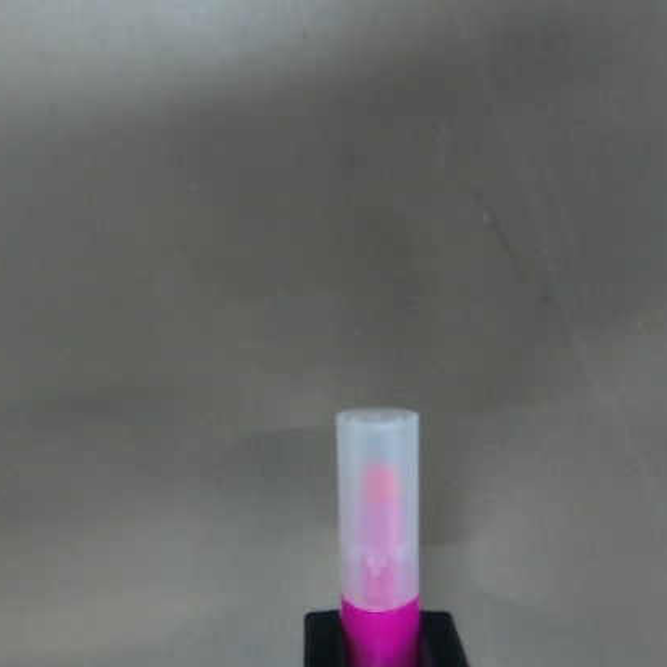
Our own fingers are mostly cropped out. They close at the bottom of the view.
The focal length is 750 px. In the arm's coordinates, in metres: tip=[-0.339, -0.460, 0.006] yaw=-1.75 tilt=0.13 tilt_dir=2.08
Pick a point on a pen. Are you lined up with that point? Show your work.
Pen: pixel (377, 439)
Going straight down, the gripper lands at: (378, 657)
Error right in the image ≈ 0.000 m
Error up in the image ≈ 0.051 m
Image right, in the arm's axes = (cos(yaw), sin(yaw)) = (cos(-1.75), sin(-1.75)) = (-0.178, -0.984)
Image up, in the arm's axes = (-sin(yaw), cos(yaw)) = (0.984, -0.178)
Move = error right * image right + error up * image up = 0.000 * (-0.178, -0.984) + 0.051 * (0.984, -0.178) = (0.050, -0.009) m
Goal = tip + move = (-0.339, -0.460) + (0.050, -0.009) = (-0.289, -0.469) m
Length of the move = sqrt(0.050^2 + (-0.009)^2) = 0.051 m
Lined up (within 0.02 m)? 0.051 >= 0.02, so no
